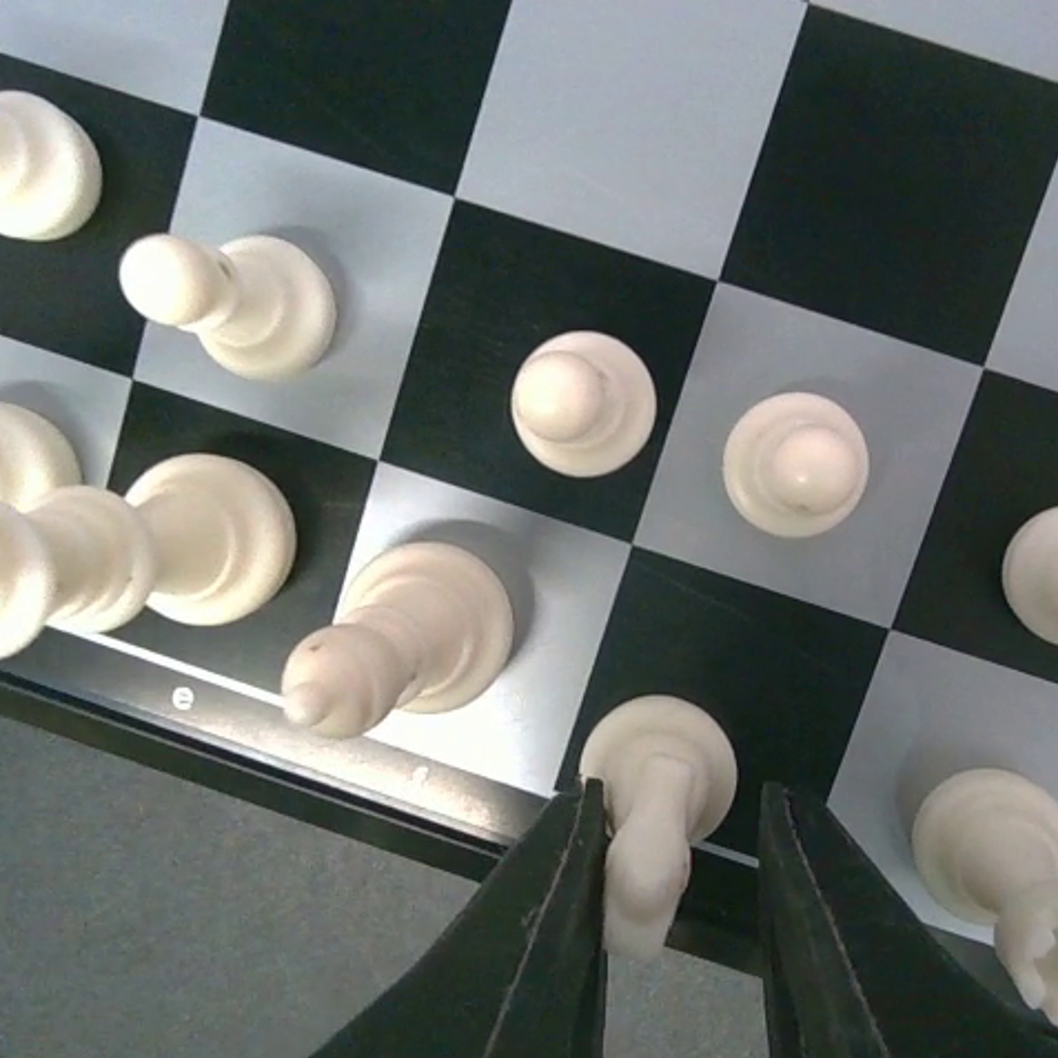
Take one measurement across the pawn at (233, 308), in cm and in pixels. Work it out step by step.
Actual span ≈ 2.1 cm
Edges: (134, 308), (333, 308)
Span in pixels = 333 - 134 = 199 px
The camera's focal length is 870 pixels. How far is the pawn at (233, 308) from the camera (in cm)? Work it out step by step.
Distance from the camera = focal length × actual span / span in pixels = 870 × 2.1 / 199 = 9.2 cm
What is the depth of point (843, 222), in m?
0.096
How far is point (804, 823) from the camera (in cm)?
8.1
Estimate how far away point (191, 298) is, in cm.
8.4
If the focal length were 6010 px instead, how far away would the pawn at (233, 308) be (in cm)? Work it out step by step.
Distance from the camera = focal length × actual span / span in pixels = 6010 × 2.1 / 199 = 63.4 cm
